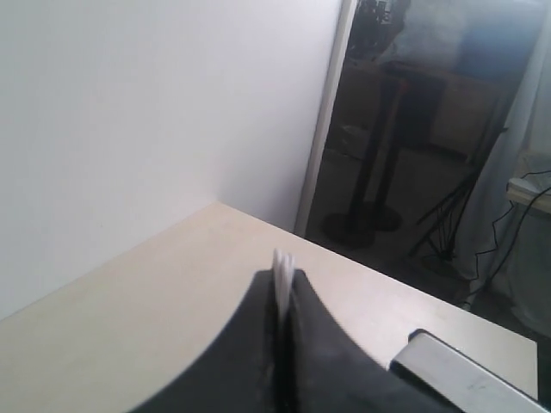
- Checking: how far is the point at <51, 337> from my camera right now?
- 603 mm
- I'm trying to figure out if the point at <450, 68> or the point at <296, 79> is closer to the camera. Which?
- the point at <296, 79>
- Ranking the point at <442, 188> and the point at <278, 219> by distance from the camera, which comes out farther?
- the point at <442, 188>
- what depth is the point at <197, 77> at
- 801 mm
- Estimate the real-world distance between the point at <278, 219> and the point at <51, 337>.
- 897 mm
